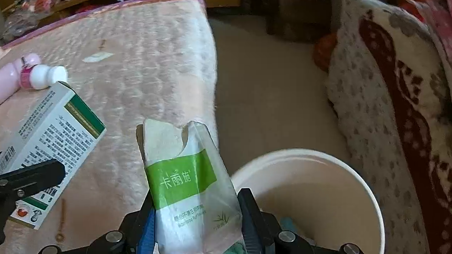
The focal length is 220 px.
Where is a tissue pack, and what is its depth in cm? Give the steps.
Pixel: (190, 189)
Edges: (151, 195), (231, 181)
Size in pixels = √((231 - 151)² + (195 - 181)²) = 81 px
Physical size ≈ 4.1 cm
Depth = focal length × physical size / size in pixels = 220 × 4.1 / 81 = 11.1 cm
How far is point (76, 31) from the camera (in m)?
0.518
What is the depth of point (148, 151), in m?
0.108
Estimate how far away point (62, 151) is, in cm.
12.5
